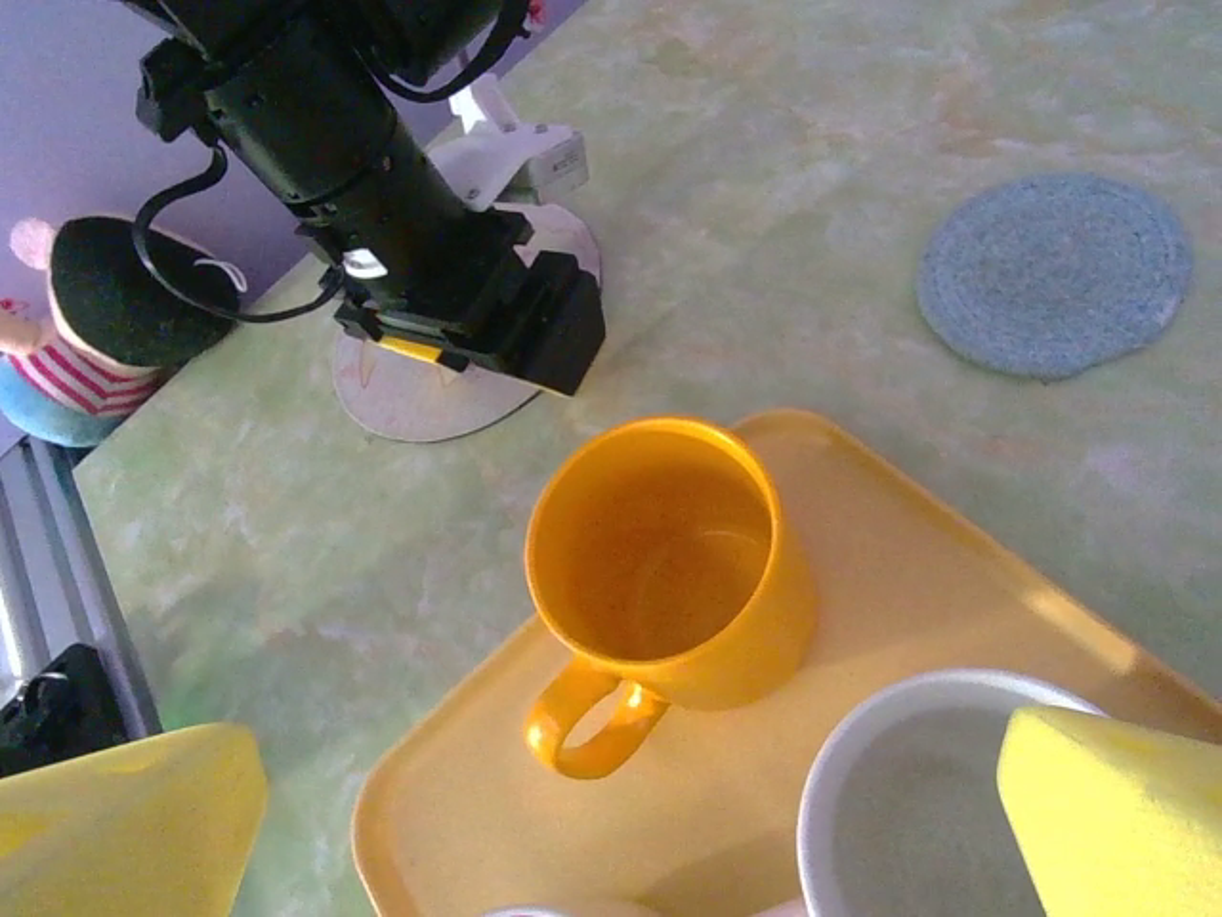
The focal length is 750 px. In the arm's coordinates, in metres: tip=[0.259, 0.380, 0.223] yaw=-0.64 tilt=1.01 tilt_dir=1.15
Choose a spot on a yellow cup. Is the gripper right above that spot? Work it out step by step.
Yellow cup: pixel (669, 574)
Where the gripper would land: (829, 844)
Error right in the image ≈ -0.048 m
Error up in the image ≈ 0.103 m
Image right, in the arm's axes = (cos(yaw), sin(yaw)) = (cos(-0.64), sin(-0.64)) = (0.802, -0.597)
Image up, in the arm's axes = (-sin(yaw), cos(yaw)) = (0.597, 0.802)
Move = error right · image right + error up · image up = -0.048 · (0.802, -0.597) + 0.103 · (0.597, 0.802) = (0.023, 0.111) m
Goal = tip + move = (0.259, 0.380) + (0.023, 0.111) = (0.282, 0.491) m
Distance to move = √(0.023² + 0.111²) = 0.113 m
Lined up (within 0.02 m)? 0.113 ≥ 0.02, so no
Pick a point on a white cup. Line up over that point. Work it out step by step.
White cup: pixel (902, 820)
Where the gripper would land: (829, 844)
Error right in the image ≈ 0.026 m
Error up in the image ≈ 0.006 m
Image right, in the arm's axes = (cos(yaw), sin(yaw)) = (cos(-0.64), sin(-0.64)) = (0.802, -0.597)
Image up, in the arm's axes = (-sin(yaw), cos(yaw)) = (0.597, 0.802)
Move = error right · image right + error up · image up = 0.026 · (0.802, -0.597) + 0.006 · (0.597, 0.802) = (0.024, -0.011) m
Goal = tip + move = (0.259, 0.380) + (0.024, -0.011) = (0.283, 0.369) m
Distance to move = √(0.024² + (-0.011)²) = 0.026 m
Lined up before moving (within 0.02 m)? 0.026 ≥ 0.02, so no
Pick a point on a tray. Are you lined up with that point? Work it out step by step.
Tray: pixel (464, 830)
Where the gripper would land: (829, 844)
Error right in the image ≈ -0.144 m
Error up in the image ≈ 0.010 m
Image right, in the arm's axes = (cos(yaw), sin(yaw)) = (cos(-0.64), sin(-0.64)) = (0.802, -0.597)
Image up, in the arm's axes = (-sin(yaw), cos(yaw)) = (0.597, 0.802)
Move = error right · image right + error up · image up = -0.144 · (0.802, -0.597) + 0.010 · (0.597, 0.802) = (-0.110, 0.094) m
Goal = tip + move = (0.259, 0.380) + (-0.110, 0.094) = (0.149, 0.474) m
Distance to move = √((-0.110)² + 0.094²) = 0.145 m
Lined up (within 0.02 m)? 0.145 ≥ 0.02, so no
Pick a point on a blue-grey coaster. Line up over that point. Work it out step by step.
Blue-grey coaster: pixel (1054, 276)
Where the gripper would land: (829, 844)
Error right in the image ≈ 0.132 m
Error up in the image ≈ 0.213 m
Image right, in the arm's axes = (cos(yaw), sin(yaw)) = (cos(-0.64), sin(-0.64)) = (0.802, -0.597)
Image up, in the arm's axes = (-sin(yaw), cos(yaw)) = (0.597, 0.802)
Move = error right · image right + error up · image up = 0.132 · (0.802, -0.597) + 0.213 · (0.597, 0.802) = (0.233, 0.092) m
Goal = tip + move = (0.259, 0.380) + (0.233, 0.092) = (0.492, 0.472) m
Distance to move = √(0.233² + 0.092²) = 0.251 m
Lined up before moving (within 0.02 m)? 0.251 ≥ 0.02, so no
